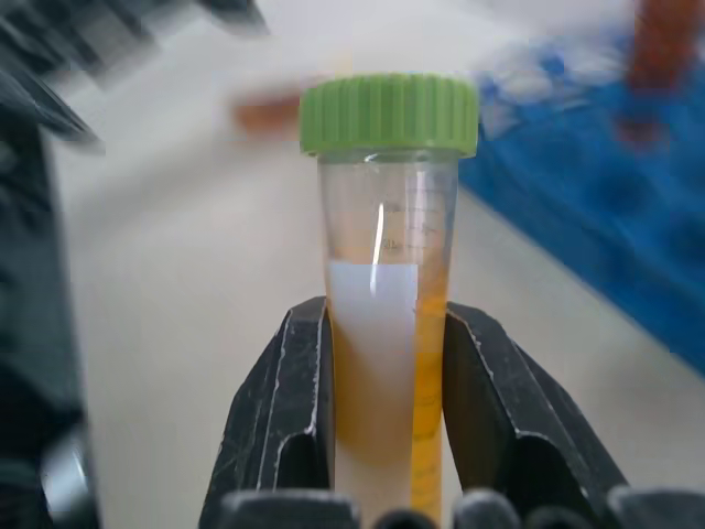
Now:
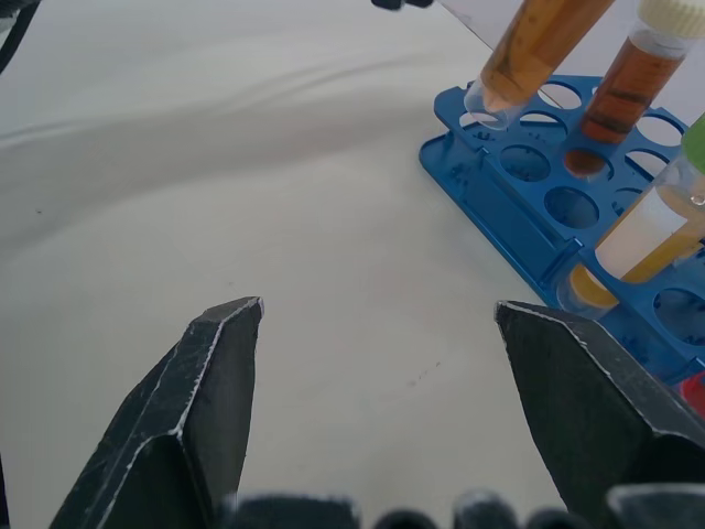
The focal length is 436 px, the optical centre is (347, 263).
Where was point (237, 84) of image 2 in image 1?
[277, 168]
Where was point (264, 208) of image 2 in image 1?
[307, 281]
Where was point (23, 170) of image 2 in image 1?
[123, 292]
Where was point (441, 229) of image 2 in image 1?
[485, 261]
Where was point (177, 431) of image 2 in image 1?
on the gripper
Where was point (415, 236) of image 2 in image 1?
[457, 275]
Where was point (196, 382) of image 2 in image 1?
on the gripper
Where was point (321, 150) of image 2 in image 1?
hidden
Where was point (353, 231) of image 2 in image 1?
hidden
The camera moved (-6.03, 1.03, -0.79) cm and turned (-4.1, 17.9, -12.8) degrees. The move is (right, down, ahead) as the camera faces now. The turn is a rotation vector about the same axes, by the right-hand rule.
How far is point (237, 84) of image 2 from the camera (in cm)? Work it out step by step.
Same point in image 1: (277, 168)
Lens distortion: small
With the camera's turn undone = (277, 168) rotated by (4.1, -17.9, 12.8) degrees = (153, 92)
Parallax in x = 153 − 237 = -84 px
Pixels from centre = 153 − 347 = -194 px
Depth = (focal length × move right − pixels from centre × move ahead) / parallax = (436 × (-6.03) − (-194) × (-0.79)) / (-84) = (-2629.08 − 153.26) / (-84) = -2782.34 / (-84) = 33.1 cm
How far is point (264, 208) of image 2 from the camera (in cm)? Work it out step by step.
Same point in image 1: (307, 281)
Lens distortion: small
With the camera's turn undone = (307, 281) rotated by (4.1, -17.9, 12.8) degrees = (162, 224)
Parallax in x = 162 − 264 = -102 px
Pixels from centre = 162 − 347 = -185 px
Depth = (focal length × move right − pixels from centre × move ahead) / parallax = (436 × (-6.03) − (-185) × (-0.79)) / (-102) = (-2629.08 − 146.15) / (-102) = -2775.23 / (-102) = 27.2 cm
